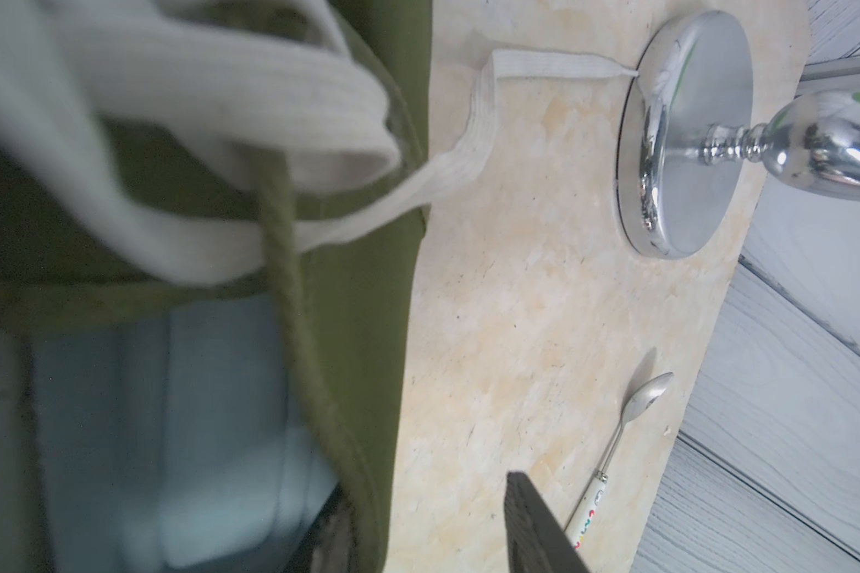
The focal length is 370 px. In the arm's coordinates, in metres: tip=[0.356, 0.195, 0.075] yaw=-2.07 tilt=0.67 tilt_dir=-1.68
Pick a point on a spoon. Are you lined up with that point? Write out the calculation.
Spoon: at (623, 429)
Spot straight below the gripper: (347, 375)
Offset right in the image: about 0.242 m
Offset up in the image: about -0.123 m
Image right, in the arm's axes = (cos(yaw), sin(yaw)) = (cos(-2.07), sin(-2.07)) = (-0.479, -0.878)
Image up, in the arm's axes = (-sin(yaw), cos(yaw)) = (0.878, -0.479)
Move = offset right * image right + offset up * image up = 0.242 * (-0.479, -0.878) + (-0.123) * (0.878, -0.479) = (-0.224, -0.154) m
Goal = tip + move = (0.356, 0.195) + (-0.224, -0.154) = (0.132, 0.041) m
Length of the move = sqrt((-0.224)^2 + (-0.154)^2) = 0.272 m
Lined up (within 0.02 m)? 0.272 >= 0.02, so no
